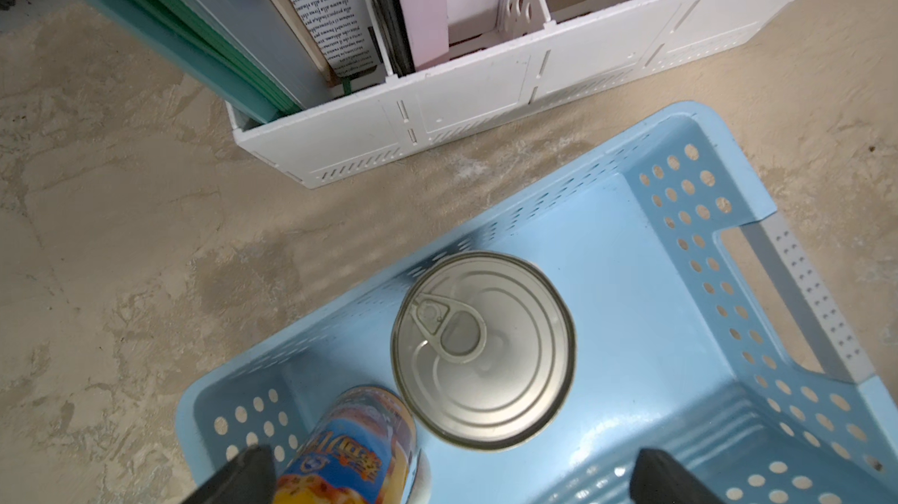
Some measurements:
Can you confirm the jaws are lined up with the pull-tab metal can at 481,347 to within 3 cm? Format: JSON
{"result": true}
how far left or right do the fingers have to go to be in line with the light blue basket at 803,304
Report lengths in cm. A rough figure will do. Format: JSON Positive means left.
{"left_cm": -16}
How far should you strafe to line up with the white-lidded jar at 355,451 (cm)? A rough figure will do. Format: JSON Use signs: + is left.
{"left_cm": 5}
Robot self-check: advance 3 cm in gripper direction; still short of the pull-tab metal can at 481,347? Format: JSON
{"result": true}
